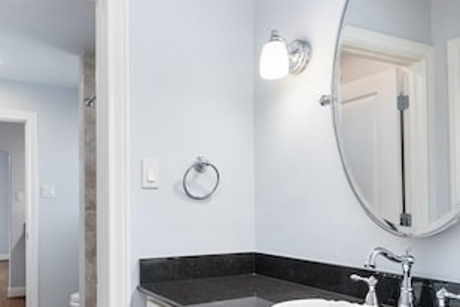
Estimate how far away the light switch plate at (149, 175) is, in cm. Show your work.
Opposite edges: (150, 159), (150, 189)
Physical size ≈ 11.8 cm
Size in pixels = 189 − 159 = 30 px
Focal length ≈ 410 px
Depth = focal length × physical size / size in pixels = 410 × 11.8 / 30 = 161.3 cm
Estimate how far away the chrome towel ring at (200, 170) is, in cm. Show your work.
Opposite edges: (200, 156), (200, 201)
Physical size ≈ 18.9 cm
Size in pixels = 201 − 156 = 45 px
Depth = focal length × physical size / size in pixels = 410 × 18.9 / 45 = 172.2 cm
